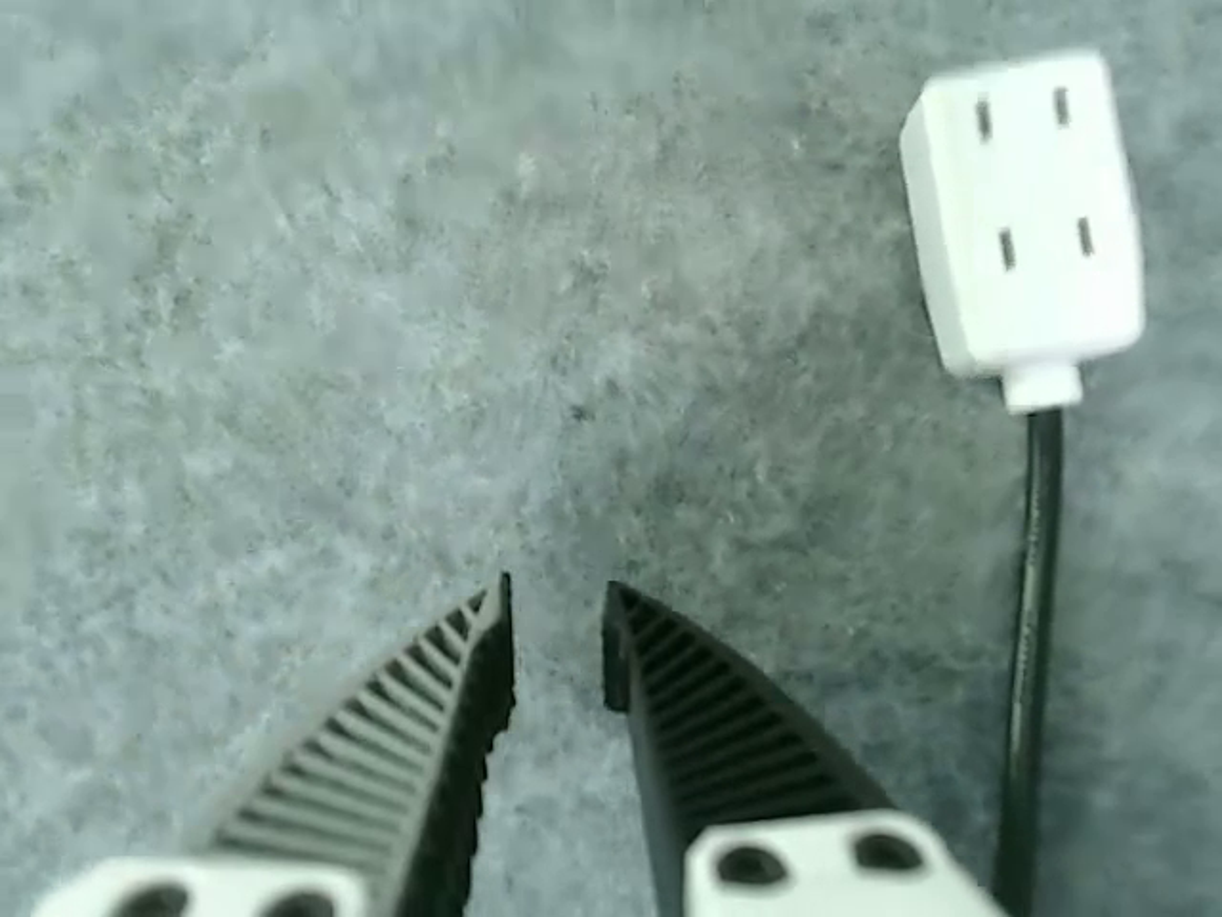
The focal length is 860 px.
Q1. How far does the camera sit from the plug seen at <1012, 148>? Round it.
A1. 14 cm

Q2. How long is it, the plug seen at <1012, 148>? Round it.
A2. 6 cm

